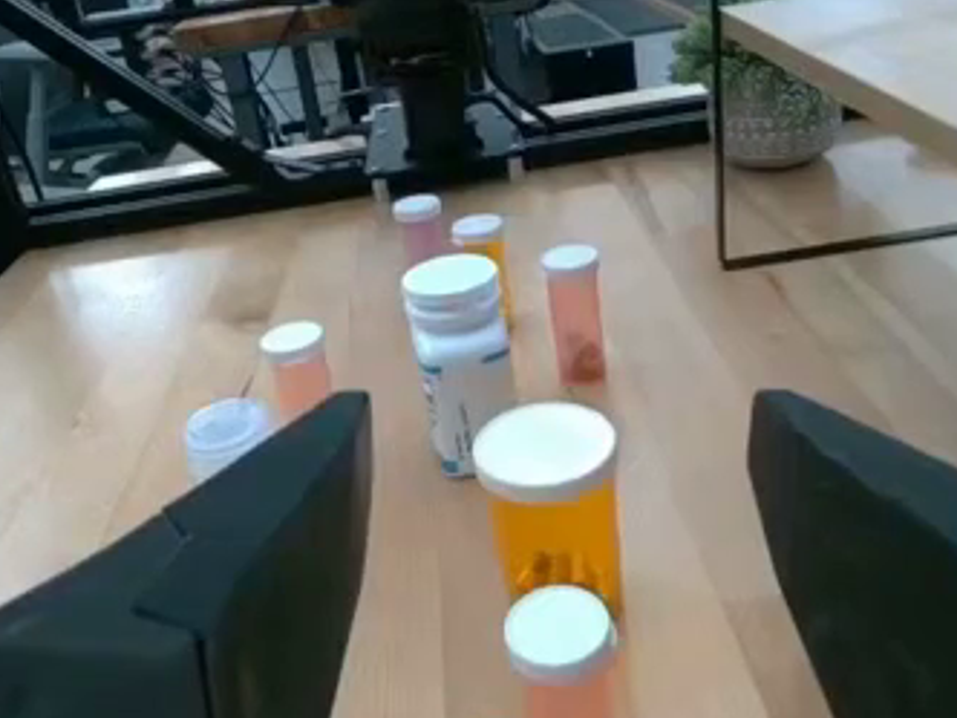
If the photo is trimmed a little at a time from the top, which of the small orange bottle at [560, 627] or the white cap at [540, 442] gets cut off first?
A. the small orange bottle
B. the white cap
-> B.
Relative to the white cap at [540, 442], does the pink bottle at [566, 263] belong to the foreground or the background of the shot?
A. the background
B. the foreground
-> A.
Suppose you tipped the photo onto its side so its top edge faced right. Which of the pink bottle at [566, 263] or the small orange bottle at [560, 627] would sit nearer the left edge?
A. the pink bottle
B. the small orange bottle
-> B.
